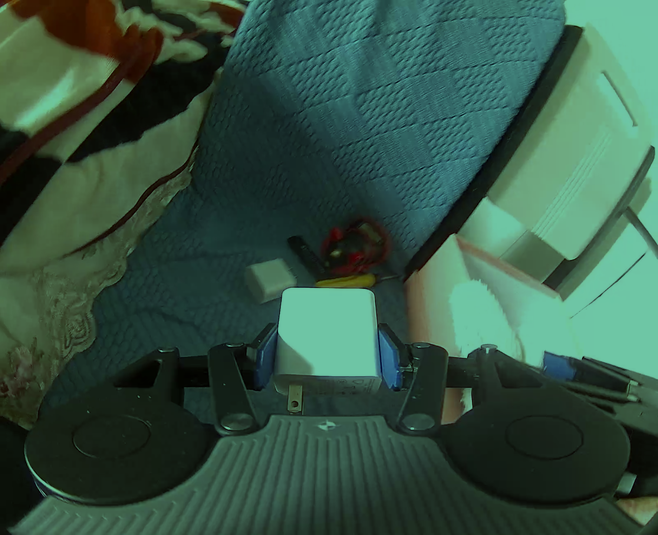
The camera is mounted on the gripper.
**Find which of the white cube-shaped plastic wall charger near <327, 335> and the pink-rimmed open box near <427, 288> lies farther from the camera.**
pink-rimmed open box

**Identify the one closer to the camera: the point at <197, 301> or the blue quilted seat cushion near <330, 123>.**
point at <197, 301>

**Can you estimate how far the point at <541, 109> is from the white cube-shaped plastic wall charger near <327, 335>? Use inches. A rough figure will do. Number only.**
15

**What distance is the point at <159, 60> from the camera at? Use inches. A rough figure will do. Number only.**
10

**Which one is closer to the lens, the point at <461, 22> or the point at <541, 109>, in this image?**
point at <461, 22>

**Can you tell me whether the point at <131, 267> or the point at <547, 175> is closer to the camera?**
point at <131, 267>

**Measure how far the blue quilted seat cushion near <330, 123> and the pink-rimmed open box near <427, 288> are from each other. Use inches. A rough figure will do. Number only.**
10

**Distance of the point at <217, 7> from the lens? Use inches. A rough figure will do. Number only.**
15

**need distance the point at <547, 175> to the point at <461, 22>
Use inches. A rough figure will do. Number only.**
10

